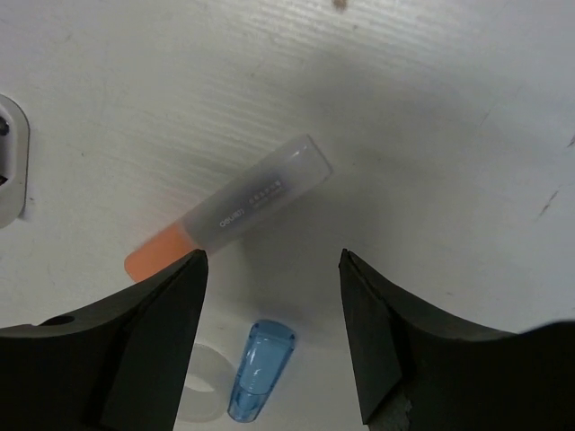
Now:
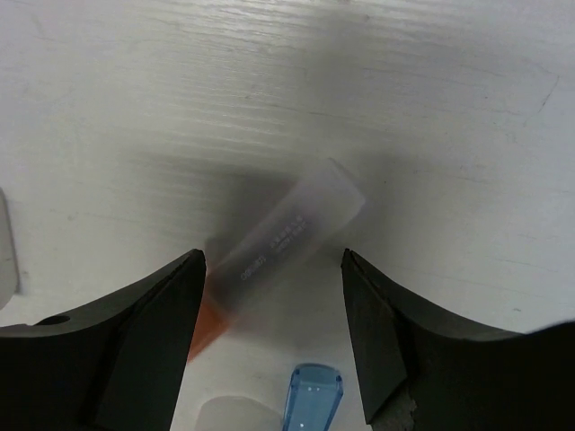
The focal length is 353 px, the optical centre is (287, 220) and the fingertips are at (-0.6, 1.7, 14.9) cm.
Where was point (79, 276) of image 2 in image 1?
[79, 209]
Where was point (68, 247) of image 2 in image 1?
[75, 180]
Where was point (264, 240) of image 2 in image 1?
[245, 197]
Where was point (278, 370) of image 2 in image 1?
[239, 323]
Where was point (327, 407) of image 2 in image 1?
[278, 359]
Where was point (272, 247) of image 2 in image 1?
[251, 203]
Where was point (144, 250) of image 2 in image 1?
[141, 193]
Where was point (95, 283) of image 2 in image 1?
[92, 218]
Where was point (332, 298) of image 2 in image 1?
[297, 260]
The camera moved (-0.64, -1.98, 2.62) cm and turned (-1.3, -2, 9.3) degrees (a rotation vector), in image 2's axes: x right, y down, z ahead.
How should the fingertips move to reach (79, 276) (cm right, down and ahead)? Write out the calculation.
Same point in image 1: (79, 209)
Lens distortion: small
Without the rotation = (79, 209) rotated by (1.3, 2, -9.3) degrees = (96, 233)
Shift in y = 233 - 276 = -43 px
Pixels from centre = 233 - 220 = 13 px
Depth = (focal length · move down - pixels from centre · move ahead) / shift = (353 · (-1.98) - 13 · 2.62) / (-43) = (-698.94 - 34.06) / (-43) = -733 / (-43) = 17.0 cm
Right of the camera ≈ -10.2 cm
Down from the camera ≈ 2.7 cm
Offset = (right, down, depth) - fingertips = (-10.2, 2.7, 17.0) - (-0.6, 1.7, 14.9) = (-9.6, 1.0, 2.1) cm
Between the fingers? no
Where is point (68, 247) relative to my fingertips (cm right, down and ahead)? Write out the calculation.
Same point in image 1: (75, 180)
Lens distortion: small
Without the rotation = (75, 180) rotated by (1.3, 2, -9.3) degrees = (87, 206)
Shift in y = 206 - 247 = -41 px
Pixels from centre = 206 - 220 = -14 px
Depth = (focal length · move down - pixels from centre · move ahead) / shift = (353 · (-1.98) - (-14) · 2.62) / (-41) = (-698.94 - (-36.68)) / (-41) = -662.26 / (-41) = 16.2 cm
Right of the camera = (x - centre x) · depth / focal length = (68 - 287) · 16.2 / 353 = -10.1 cm
Down from the camera = (y - centre y) · depth / focal length = (247 - 220) · 16.2 / 353 = 1.2 cm
Offset = (right, down, depth) - fingertips = (-10.1, 1.2, 16.2) - (-0.6, 1.7, 14.9) = (-9.5, -0.5, 1.3) cm
Between the fingers? no
